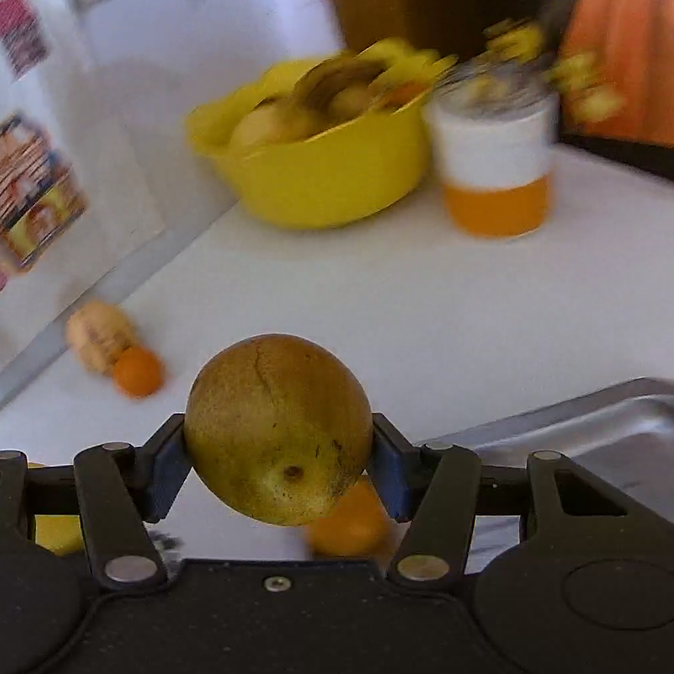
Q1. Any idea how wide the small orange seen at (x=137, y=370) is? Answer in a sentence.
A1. I'd estimate 34 mm.

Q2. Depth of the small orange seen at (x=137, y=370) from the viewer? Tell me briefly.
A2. Looks like 308 mm.

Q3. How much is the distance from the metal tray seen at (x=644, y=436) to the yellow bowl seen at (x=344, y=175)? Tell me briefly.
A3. Around 247 mm, point to point.

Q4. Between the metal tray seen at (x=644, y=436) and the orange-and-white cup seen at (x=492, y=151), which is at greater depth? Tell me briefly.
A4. The orange-and-white cup, I'd say.

